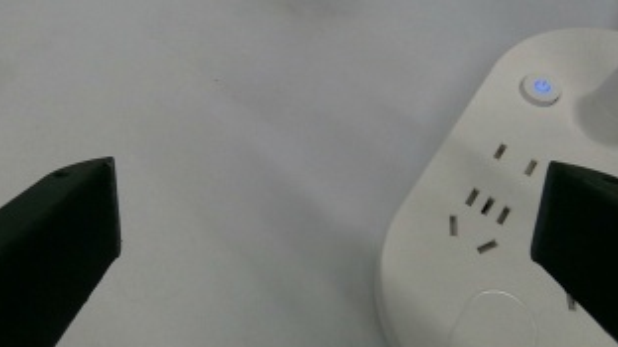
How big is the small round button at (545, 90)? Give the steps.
Real size: about 1.6 cm
Edge pixels: (521, 90), (559, 90)
Size in the image = 559 - 521 = 38 px
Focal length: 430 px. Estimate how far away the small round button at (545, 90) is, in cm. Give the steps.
Distance from the camera = focal length * real size / size in the image = 430 * 1.6 / 38 = 18.1 cm
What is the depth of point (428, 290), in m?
0.15
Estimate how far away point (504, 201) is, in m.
0.17
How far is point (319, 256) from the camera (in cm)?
19.3
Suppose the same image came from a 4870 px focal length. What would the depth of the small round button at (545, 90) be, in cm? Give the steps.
Distance from the camera = focal length * real size / size in the image = 4870 * 1.6 / 38 = 205.1 cm
